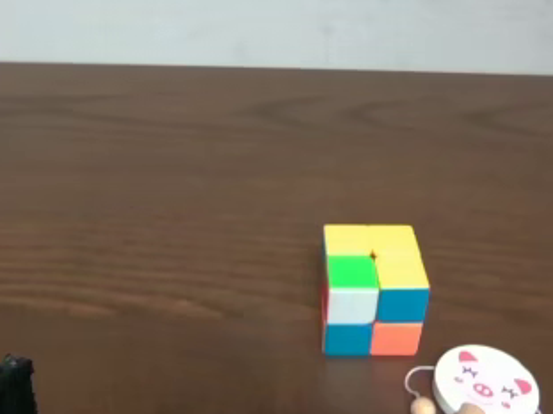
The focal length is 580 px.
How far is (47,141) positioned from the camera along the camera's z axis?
1.609 ft

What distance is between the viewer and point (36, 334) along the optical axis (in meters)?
0.32

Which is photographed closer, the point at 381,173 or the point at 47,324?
the point at 47,324

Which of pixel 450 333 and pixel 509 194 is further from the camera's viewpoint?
pixel 509 194

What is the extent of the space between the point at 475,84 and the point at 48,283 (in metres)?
0.45

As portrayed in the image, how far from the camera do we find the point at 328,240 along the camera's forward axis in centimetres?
30.6

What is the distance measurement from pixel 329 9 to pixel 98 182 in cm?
29.2

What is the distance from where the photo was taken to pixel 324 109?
539mm

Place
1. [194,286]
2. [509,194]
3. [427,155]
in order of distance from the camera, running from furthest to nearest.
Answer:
[427,155] > [509,194] > [194,286]

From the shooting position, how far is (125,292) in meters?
0.35

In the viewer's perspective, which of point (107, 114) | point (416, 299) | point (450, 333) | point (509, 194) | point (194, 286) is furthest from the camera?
point (107, 114)

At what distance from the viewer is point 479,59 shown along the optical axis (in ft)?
1.95

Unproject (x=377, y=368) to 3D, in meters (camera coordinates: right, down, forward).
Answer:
(0.053, 0.084, 0.302)

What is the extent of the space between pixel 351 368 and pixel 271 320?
0.05m

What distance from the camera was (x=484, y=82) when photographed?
0.59 meters

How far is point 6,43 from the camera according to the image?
0.62 m

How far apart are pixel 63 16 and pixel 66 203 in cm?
26.9

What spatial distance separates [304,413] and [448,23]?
442 millimetres

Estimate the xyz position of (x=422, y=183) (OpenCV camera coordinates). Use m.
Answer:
(0.112, -0.018, 0.437)

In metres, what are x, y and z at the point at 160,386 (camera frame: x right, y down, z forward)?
(-0.057, 0.089, 0.295)

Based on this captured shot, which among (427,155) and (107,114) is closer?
(427,155)

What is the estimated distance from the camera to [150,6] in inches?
22.96

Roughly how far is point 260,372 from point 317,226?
4.94 inches
